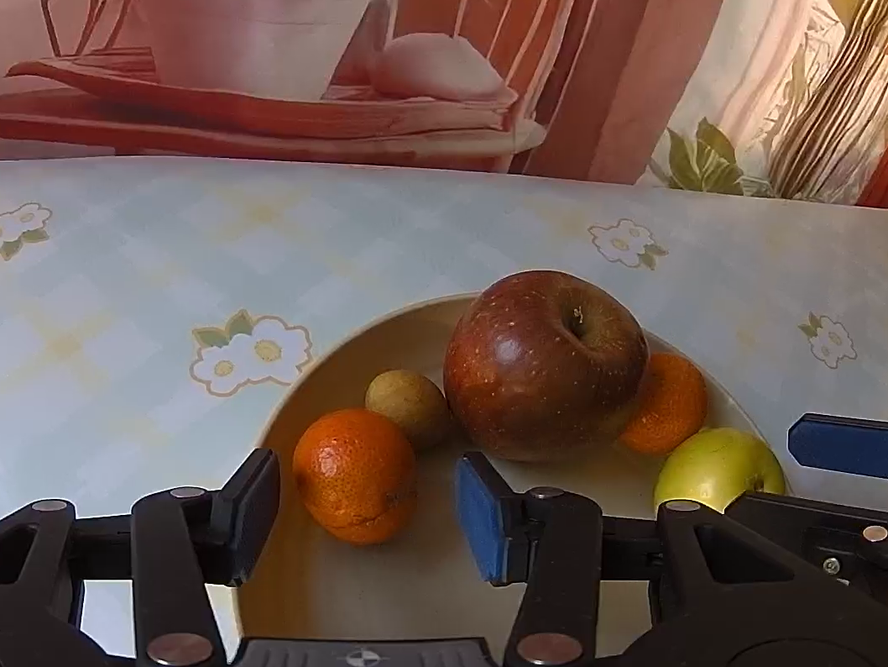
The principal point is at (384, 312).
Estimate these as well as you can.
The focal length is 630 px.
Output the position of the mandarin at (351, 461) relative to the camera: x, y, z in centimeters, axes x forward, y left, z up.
(16.5, 0.3, -3.9)

